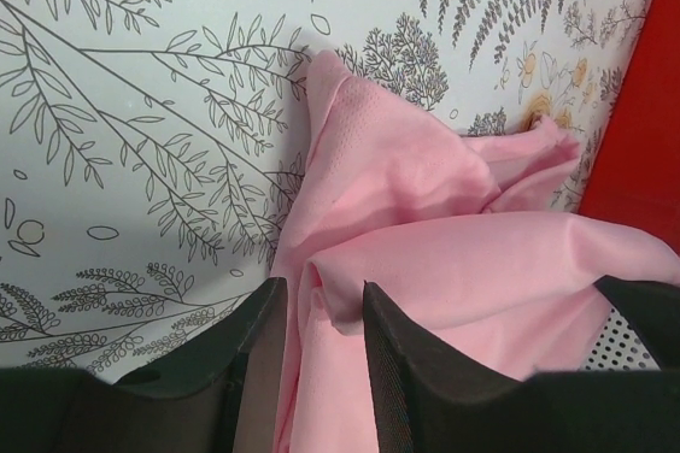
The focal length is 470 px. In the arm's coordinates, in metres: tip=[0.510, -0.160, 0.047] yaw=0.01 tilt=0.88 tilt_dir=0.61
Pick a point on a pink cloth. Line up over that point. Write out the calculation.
Pink cloth: pixel (414, 209)
Going straight down, the gripper lands at: (280, 270)
Error right in the picture: about 0.065 m
Error up in the picture: about 0.006 m
Picture right, in the arm's axes = (cos(yaw), sin(yaw)) = (cos(0.01), sin(0.01)) = (1.000, 0.010)
Picture up, in the arm's axes = (-sin(yaw), cos(yaw)) = (-0.010, 1.000)
Move = error right * picture right + error up * picture up = 0.065 * (1.000, 0.010) + 0.006 * (-0.010, 1.000) = (0.065, 0.007) m
Goal = tip + move = (0.510, -0.160) + (0.065, 0.007) = (0.575, -0.153) m
Length of the move = sqrt(0.065^2 + 0.007^2) = 0.065 m
Lined up before the move (within 0.02 m)? 0.065 >= 0.02, so no
